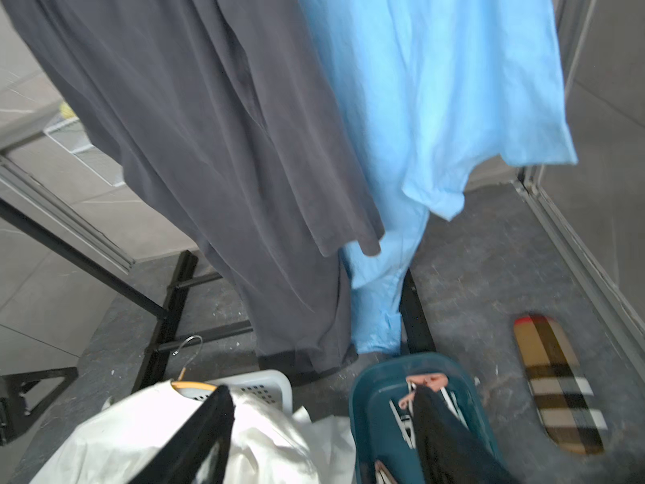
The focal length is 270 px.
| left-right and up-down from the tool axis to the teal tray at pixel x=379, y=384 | Right by 80mm, down by 286mm |
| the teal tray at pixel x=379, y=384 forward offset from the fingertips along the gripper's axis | 225mm |
